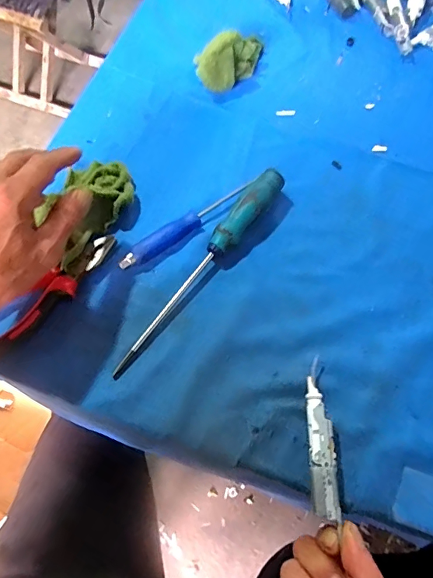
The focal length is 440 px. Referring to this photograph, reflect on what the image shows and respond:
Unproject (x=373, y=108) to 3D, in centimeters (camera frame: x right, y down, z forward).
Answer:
(18.6, -21.4, 52.2)

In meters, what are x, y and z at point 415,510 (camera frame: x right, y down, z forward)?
(0.153, 0.170, 0.340)

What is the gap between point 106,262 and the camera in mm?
428

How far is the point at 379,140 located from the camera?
50.0cm

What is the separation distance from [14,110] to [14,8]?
293mm

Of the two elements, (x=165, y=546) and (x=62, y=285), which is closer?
(x=62, y=285)

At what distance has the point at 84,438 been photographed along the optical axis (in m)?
0.49

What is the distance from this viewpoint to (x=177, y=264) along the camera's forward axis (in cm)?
43.4

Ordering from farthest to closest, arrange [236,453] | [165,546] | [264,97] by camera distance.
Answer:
1. [165,546]
2. [264,97]
3. [236,453]

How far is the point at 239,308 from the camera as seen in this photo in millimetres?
415

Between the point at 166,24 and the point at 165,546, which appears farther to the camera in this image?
the point at 165,546

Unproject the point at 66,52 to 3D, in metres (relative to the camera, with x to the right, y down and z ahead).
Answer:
(-0.456, -0.717, 1.342)

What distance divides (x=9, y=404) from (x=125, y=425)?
746 mm

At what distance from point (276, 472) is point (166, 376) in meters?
0.12

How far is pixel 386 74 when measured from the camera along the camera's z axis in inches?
21.45

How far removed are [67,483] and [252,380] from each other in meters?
0.24

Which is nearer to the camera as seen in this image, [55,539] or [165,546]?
[55,539]

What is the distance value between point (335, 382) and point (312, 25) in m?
0.47

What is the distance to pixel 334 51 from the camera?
1.836 ft

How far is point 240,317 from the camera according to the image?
16.15 inches

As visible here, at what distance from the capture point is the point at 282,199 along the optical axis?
462 millimetres

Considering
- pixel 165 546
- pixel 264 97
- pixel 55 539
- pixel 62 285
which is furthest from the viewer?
pixel 165 546

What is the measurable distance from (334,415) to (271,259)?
6.21 inches
